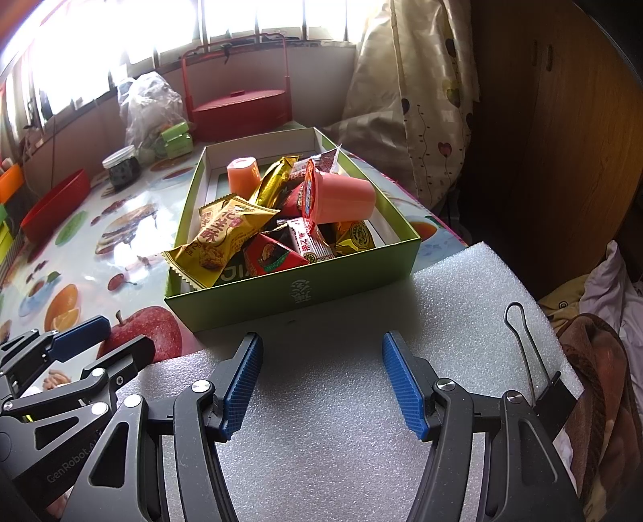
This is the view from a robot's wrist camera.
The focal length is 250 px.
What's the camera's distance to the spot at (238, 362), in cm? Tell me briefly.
Along the camera's viewing axis, the spot at (238, 362) is 9.0 cm out.

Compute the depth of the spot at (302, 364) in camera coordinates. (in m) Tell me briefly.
The spot at (302, 364) has a depth from the camera of 0.121 m.

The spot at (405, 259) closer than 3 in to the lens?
no

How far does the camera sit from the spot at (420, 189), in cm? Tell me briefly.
The spot at (420, 189) has a depth from the camera of 52.1 cm.

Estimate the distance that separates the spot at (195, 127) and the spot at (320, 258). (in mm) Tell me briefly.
The straight-line distance between the spot at (195, 127) and the spot at (320, 258) is 464 mm.

